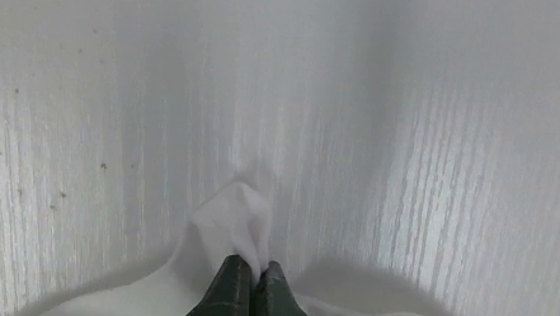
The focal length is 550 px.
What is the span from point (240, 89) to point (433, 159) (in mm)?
55

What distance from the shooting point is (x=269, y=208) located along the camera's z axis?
0.490 feet

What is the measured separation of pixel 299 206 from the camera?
5.88 inches

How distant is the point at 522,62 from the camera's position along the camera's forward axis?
145mm

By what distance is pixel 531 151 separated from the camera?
0.150 meters

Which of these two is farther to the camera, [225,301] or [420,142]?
[420,142]

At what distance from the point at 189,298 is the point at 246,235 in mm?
25

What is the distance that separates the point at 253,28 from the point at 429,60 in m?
0.045

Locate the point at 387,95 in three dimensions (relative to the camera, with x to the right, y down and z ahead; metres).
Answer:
(0.028, -0.016, 0.145)

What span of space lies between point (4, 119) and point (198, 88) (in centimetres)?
5.1

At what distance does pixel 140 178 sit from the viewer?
0.476 feet

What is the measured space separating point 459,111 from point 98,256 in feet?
0.344

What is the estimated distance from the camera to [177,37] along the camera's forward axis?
13.9 centimetres

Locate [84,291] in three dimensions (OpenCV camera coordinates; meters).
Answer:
(-0.056, 0.038, 0.151)

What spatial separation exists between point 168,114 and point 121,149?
16 mm

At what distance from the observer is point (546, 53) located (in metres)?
0.145

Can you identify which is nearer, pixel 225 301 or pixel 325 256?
pixel 225 301

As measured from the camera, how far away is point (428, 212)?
0.152 metres

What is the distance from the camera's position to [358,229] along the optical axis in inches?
5.98

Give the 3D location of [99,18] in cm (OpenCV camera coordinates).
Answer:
(-4.5, -3.4, 13.6)
